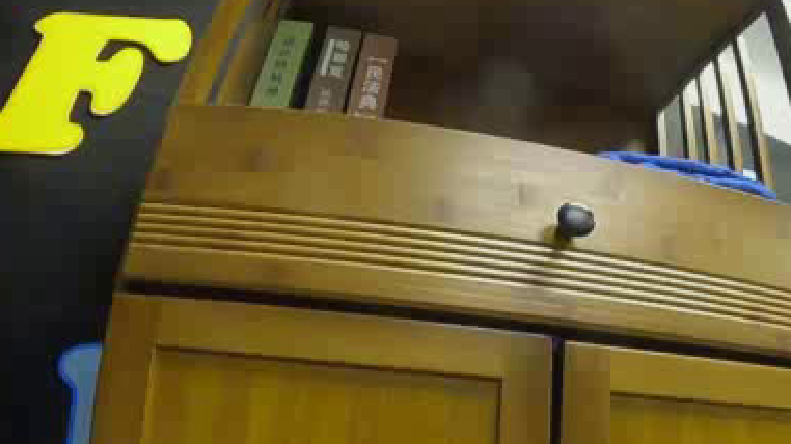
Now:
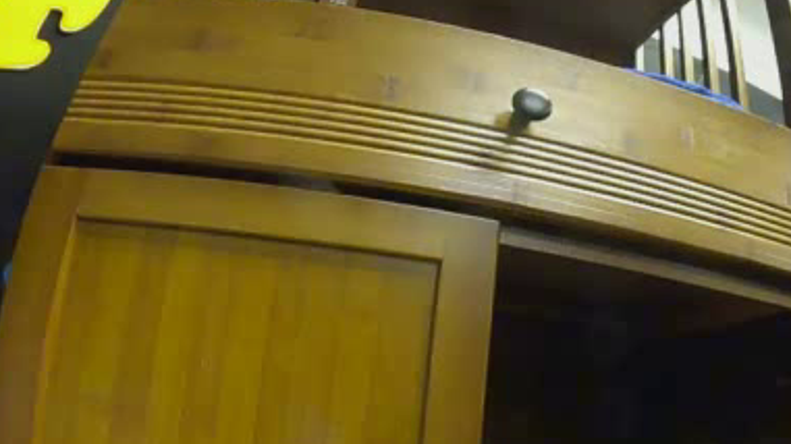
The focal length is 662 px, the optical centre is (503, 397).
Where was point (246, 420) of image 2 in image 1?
out of view
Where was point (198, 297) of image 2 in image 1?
[282, 421]
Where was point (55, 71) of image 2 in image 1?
[93, 159]
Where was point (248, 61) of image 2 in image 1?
[302, 182]
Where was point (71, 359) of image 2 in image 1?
out of view
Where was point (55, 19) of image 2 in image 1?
[85, 101]
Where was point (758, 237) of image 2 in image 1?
[789, 327]
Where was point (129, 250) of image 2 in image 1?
[209, 376]
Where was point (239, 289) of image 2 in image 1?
[320, 412]
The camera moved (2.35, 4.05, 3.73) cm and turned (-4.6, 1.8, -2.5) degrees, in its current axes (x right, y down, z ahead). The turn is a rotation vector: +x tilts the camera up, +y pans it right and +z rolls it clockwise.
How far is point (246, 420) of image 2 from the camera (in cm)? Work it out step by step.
In image 1: out of view, so can't triangulate
Depth by eye ≈ 32.5 cm
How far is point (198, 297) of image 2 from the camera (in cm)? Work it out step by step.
In image 1: (282, 421)
Lens distortion: too large to triangulate
Depth by eye ≈ 31.9 cm
